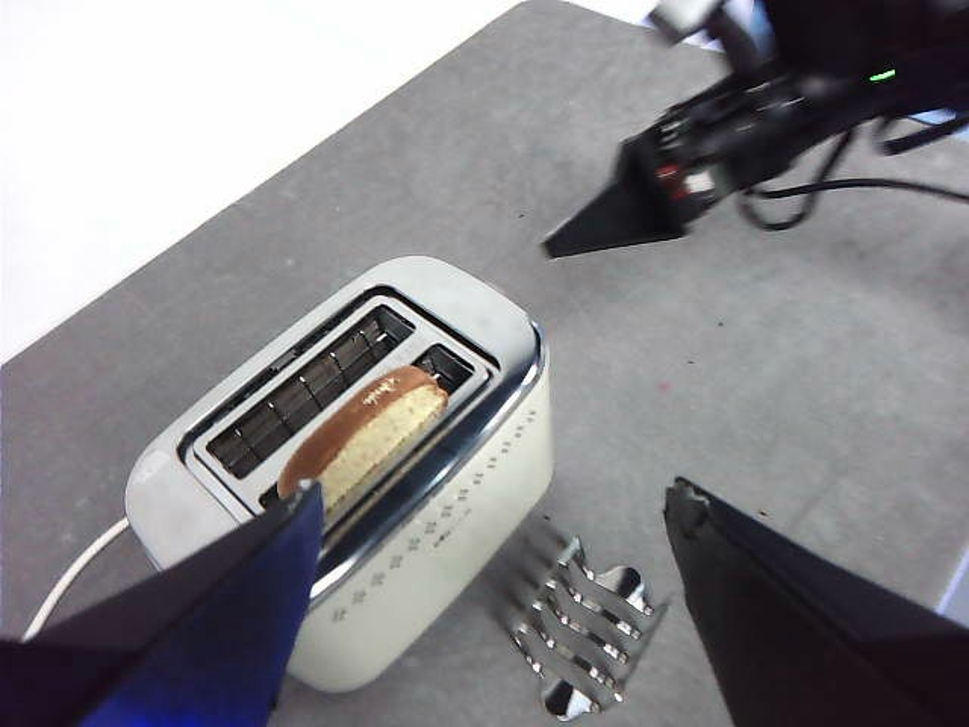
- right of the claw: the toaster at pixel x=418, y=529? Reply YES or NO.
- NO
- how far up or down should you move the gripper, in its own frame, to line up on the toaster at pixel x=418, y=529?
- Go 14.9 centimeters down.
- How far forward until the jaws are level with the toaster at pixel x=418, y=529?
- 21.2 centimeters ahead.
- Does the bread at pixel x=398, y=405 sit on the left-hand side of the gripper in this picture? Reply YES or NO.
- YES
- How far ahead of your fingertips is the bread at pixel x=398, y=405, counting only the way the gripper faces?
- The bread at pixel x=398, y=405: 21.0 centimeters.
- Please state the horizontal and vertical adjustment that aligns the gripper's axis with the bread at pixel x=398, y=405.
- You'd move 5.0 centimeters left and 7.2 centimeters down.
